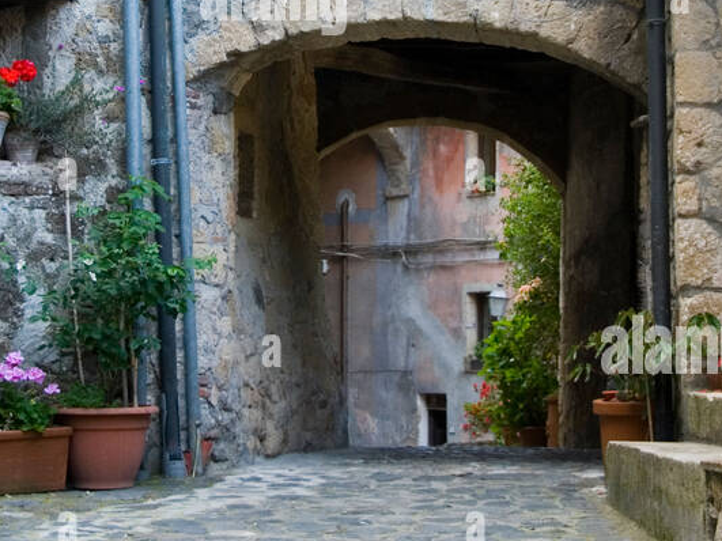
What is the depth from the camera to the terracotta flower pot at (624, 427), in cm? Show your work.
Opposite edges: (597, 423), (649, 423)
Real size across the line of sight ≈ 25.0 cm
Apparent size = 649 - 597 = 52 px
Focal length ≈ 1870 px
Depth = focal length · real size / apparent size = 1870 · 25.0 / 52 = 899.0 cm
